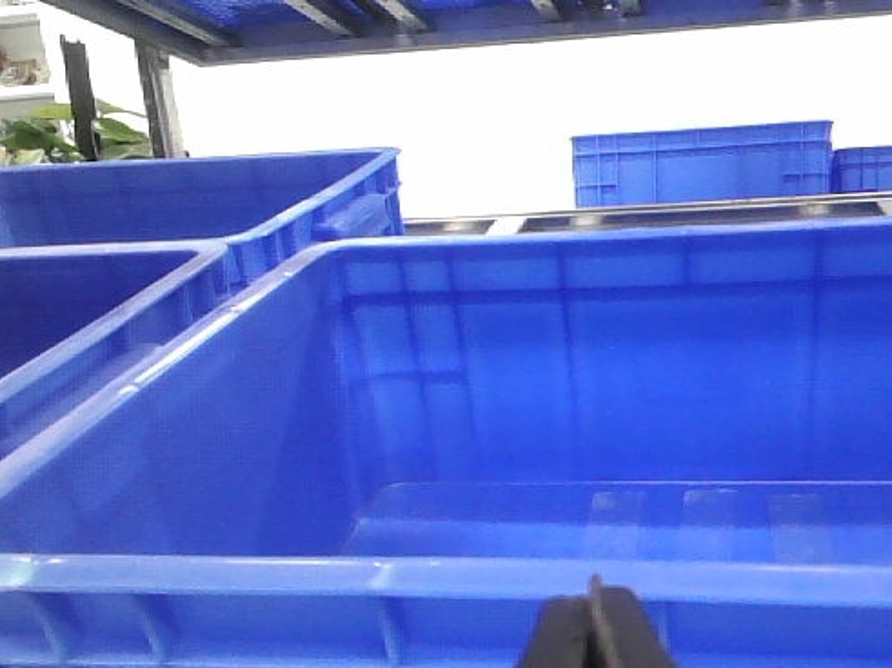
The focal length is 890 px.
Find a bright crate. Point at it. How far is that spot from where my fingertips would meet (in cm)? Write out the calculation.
Where the fingertips would meet: at (594, 660), depth ~ 11.7 cm
Bright crate: at (765, 158), depth ~ 147.2 cm
Ahead = object depth - fingertip depth = 147.2 - 11.7 = 135.5 cm
Right of the fingertips ~ 31.5 cm
Down from the fingertips ~ -45.3 cm
Total distance = sqrt(ahead**2 + right**2 + down**2) = sqrt(135.5**2 + 31.5**2 + (-45.3)**2) = 146.3 cm
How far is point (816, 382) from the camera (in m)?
0.51
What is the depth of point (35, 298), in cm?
55.8
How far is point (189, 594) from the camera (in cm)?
22.3
